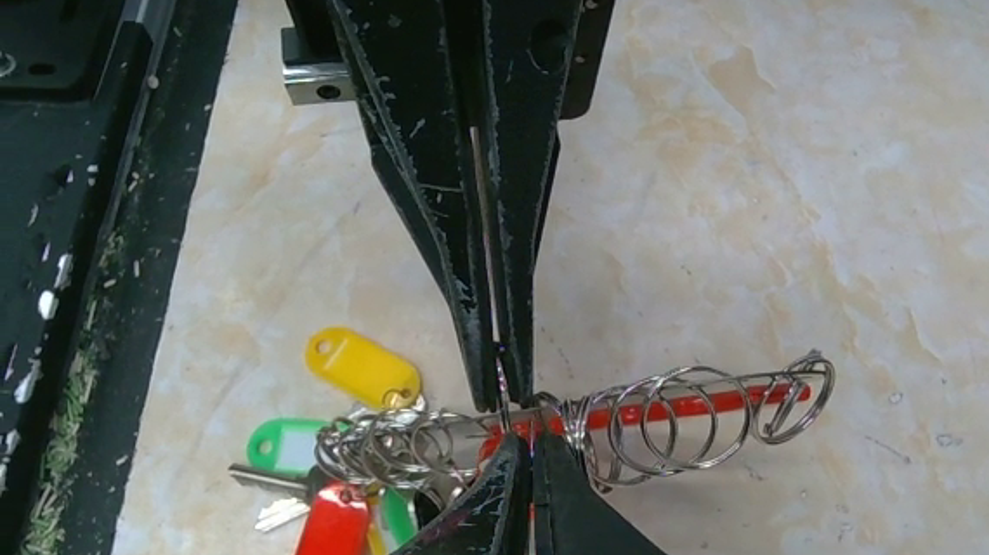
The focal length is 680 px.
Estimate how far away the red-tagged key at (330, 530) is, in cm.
23.4
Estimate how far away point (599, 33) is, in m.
0.159
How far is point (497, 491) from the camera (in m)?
0.112
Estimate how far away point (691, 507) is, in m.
0.250
